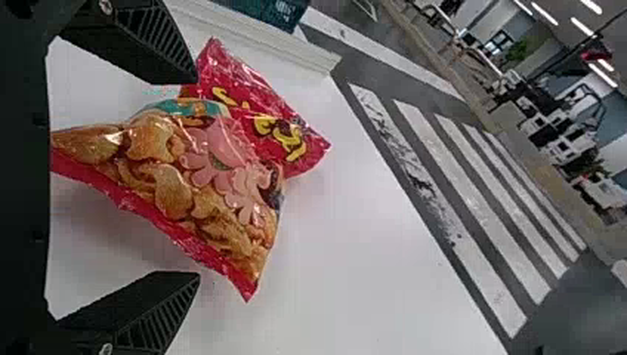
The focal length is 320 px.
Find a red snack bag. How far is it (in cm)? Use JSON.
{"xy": [173, 163], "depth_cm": 21.9}
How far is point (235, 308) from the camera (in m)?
0.253
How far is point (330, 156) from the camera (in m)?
0.475
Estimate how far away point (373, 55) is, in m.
4.083
